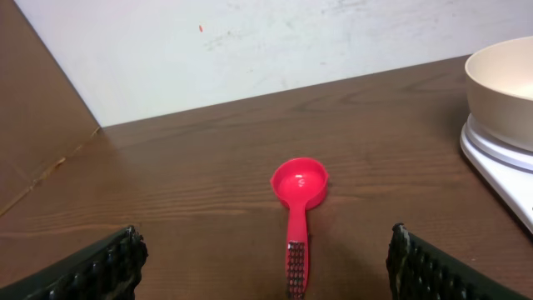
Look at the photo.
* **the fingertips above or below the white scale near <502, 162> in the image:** below
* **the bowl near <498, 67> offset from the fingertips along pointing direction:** 246 mm
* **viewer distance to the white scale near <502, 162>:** 263 mm
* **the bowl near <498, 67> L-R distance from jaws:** right: 262 mm
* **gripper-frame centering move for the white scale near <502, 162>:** right: 230 mm, down: 54 mm
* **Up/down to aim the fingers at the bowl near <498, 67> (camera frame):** up
